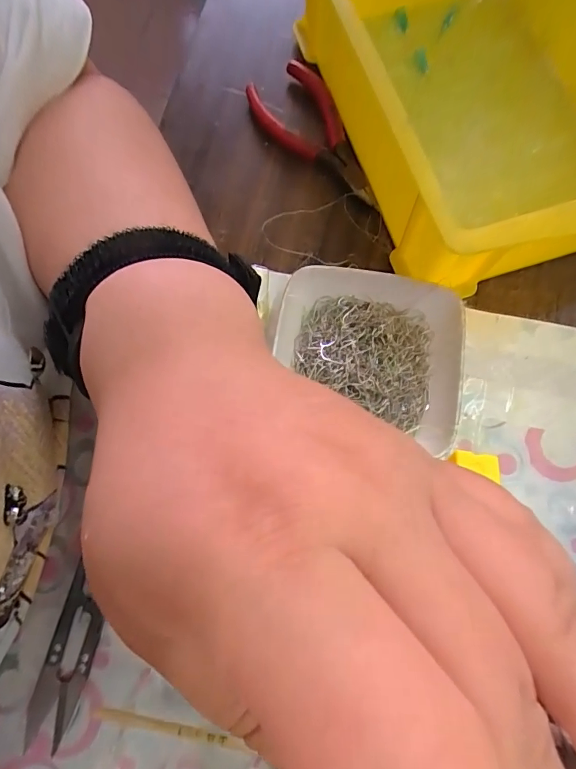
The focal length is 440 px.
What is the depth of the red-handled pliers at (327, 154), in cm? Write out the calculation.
Opposite edges: (296, 60), (375, 209)
Actual size across the view: about 11.0 cm
Size in the image = sqrt((375 - 296)^2 + (209 - 60)^2) = 169 px
Depth = focal length * actual size / size in the image = 440 * 11.0 / 169 = 28.6 cm
